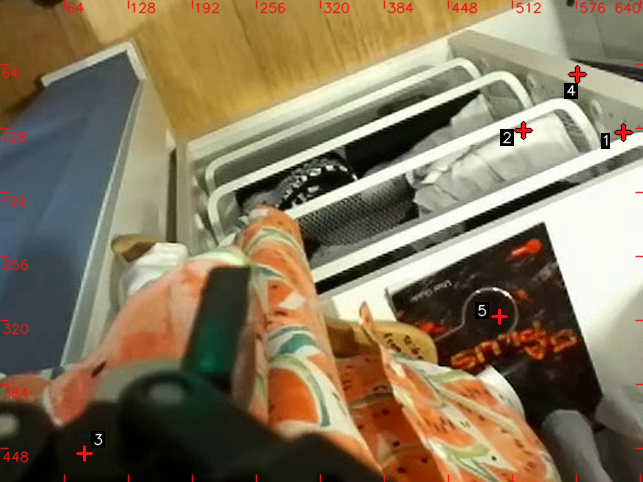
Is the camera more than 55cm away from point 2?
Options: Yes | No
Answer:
Yes
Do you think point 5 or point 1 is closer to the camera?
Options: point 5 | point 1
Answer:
point 5
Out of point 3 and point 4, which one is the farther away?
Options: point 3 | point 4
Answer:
point 4
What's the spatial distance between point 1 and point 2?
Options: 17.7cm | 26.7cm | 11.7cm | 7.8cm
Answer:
11.7cm
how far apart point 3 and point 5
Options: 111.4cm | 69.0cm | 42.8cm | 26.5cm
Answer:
69.0cm
